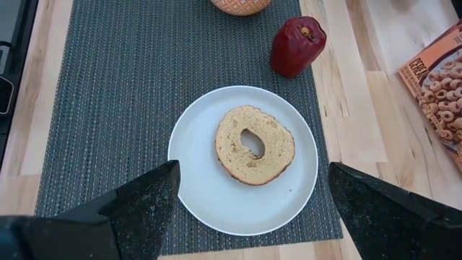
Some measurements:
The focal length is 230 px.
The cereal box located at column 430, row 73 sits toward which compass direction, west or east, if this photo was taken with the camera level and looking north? east
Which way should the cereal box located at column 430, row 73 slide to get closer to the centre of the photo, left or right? left
